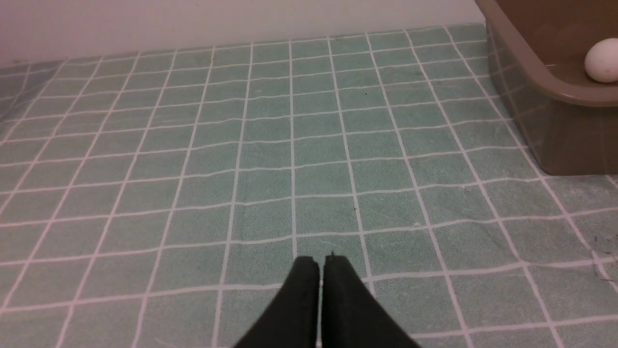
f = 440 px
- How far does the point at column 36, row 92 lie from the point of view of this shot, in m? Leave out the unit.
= 0.488
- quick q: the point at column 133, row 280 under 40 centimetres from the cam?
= Yes
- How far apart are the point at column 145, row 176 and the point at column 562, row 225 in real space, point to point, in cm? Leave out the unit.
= 31.8
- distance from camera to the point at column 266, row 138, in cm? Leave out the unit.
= 39.4
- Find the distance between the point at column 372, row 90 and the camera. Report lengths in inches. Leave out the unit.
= 17.5
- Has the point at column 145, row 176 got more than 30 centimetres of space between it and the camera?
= Yes
